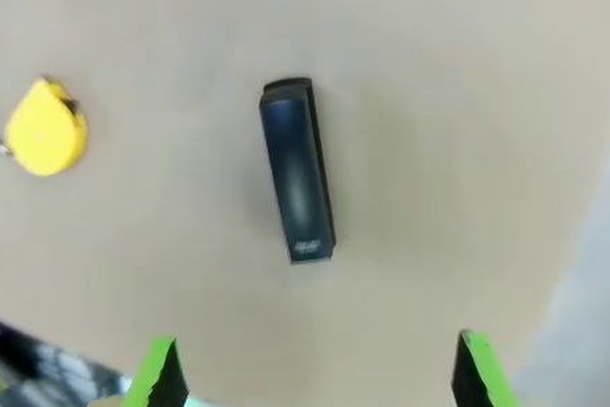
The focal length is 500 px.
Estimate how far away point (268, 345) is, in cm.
38.0
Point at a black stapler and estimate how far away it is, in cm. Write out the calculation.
Pixel: (296, 171)
Edge pixels: (272, 174), (323, 166)
Apparent span = √((323 - 272)² + (174 - 166)²) = 52 px
True span ≈ 3.1 cm
Depth = focal length · true span / apparent span = 500 · 3.1 / 52 = 29.8 cm
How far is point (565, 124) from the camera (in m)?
0.33
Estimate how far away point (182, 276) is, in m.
0.37
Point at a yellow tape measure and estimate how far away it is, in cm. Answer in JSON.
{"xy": [43, 127], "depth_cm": 32.6}
